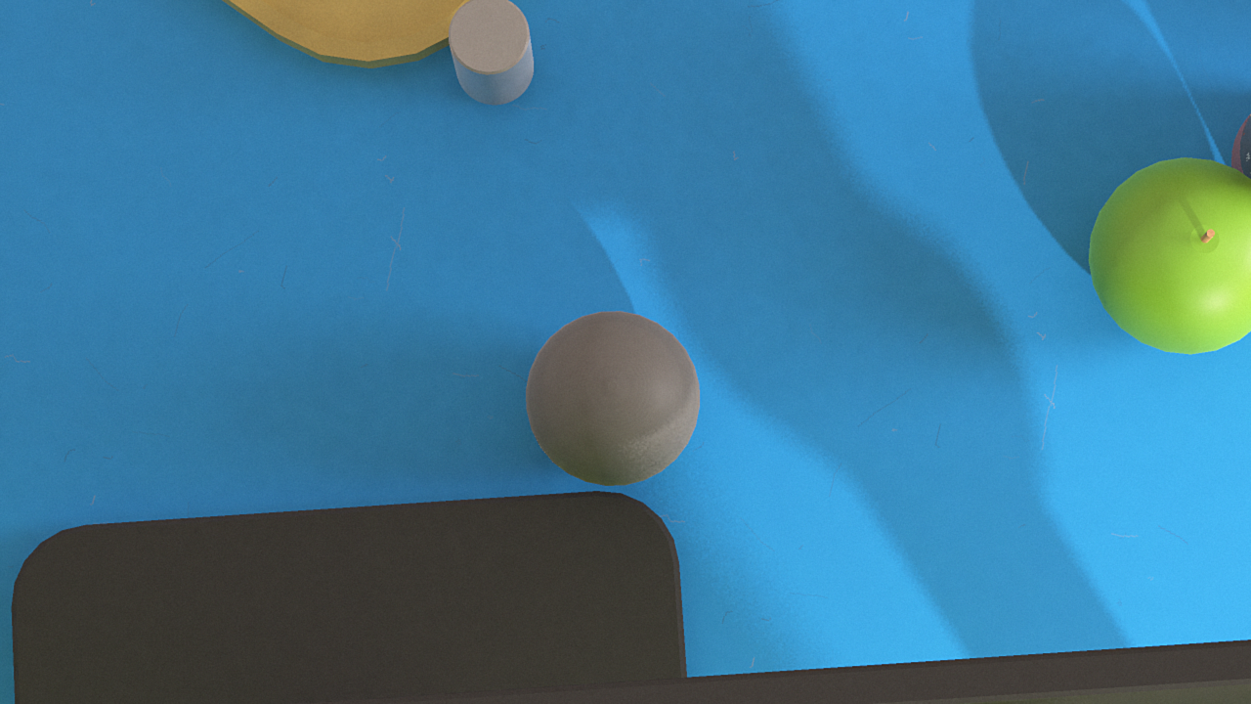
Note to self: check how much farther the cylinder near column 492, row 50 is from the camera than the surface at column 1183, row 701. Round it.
13 inches

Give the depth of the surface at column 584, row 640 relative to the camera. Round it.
39 inches

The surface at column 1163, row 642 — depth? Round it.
39 inches

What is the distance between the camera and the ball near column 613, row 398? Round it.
38 inches

